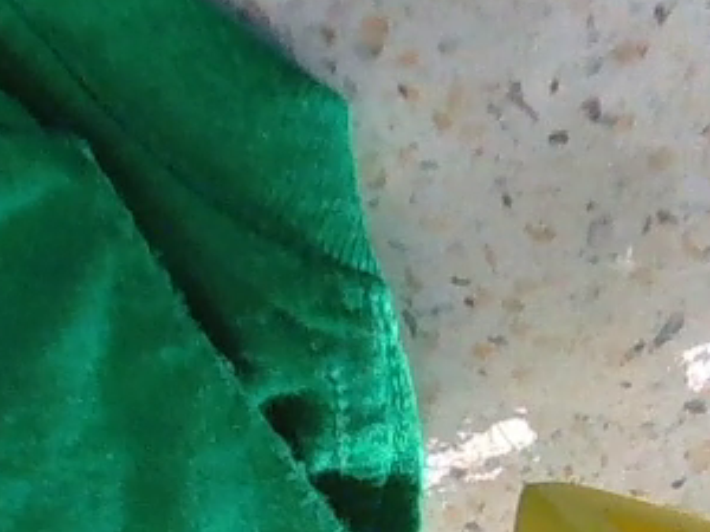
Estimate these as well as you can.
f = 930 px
1. how far away is the spot at pixel (62, 315) from the camera in this shot
11.2 cm.
2. How far away from the viewer does the spot at pixel (666, 195) sit?
10.9 cm.
3. What is the distance between the camera and the spot at pixel (472, 336)?
11.6 cm.
4. Say the depth of the spot at pixel (699, 429).
11.8 cm.
5. distance camera the spot at pixel (394, 398)
11.3 cm.
6. For this image, determine the depth of the spot at pixel (214, 334).
11.2 cm.
7. How distant is the spot at pixel (74, 438) from the spot at pixel (394, 398)?
4.1 cm.
